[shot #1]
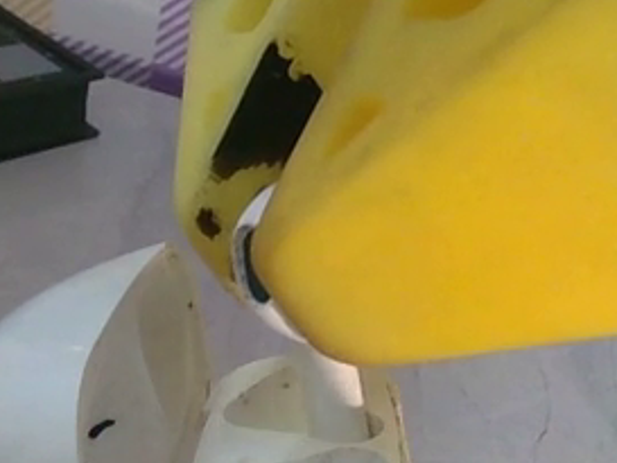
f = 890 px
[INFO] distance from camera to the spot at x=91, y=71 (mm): 536
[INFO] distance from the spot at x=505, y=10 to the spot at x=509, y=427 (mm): 379
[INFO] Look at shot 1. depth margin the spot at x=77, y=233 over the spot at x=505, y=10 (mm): 408
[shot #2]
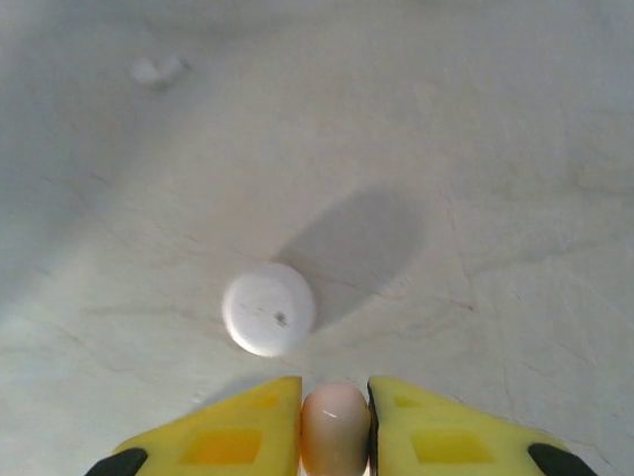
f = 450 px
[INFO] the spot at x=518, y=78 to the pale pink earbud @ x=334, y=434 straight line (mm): 221
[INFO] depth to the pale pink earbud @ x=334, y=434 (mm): 80
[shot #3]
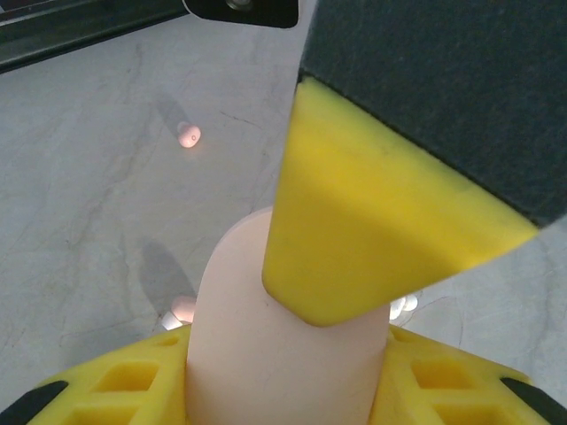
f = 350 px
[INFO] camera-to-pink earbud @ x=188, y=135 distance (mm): 290
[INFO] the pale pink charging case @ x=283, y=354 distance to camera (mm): 68
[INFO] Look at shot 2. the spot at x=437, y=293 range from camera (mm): 233
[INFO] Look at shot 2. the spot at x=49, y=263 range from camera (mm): 296
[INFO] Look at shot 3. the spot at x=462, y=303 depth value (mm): 243
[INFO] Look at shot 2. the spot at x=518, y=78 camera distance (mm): 234
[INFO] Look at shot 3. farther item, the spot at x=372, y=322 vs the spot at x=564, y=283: spot at x=564, y=283
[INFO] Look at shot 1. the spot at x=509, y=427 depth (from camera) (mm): 414
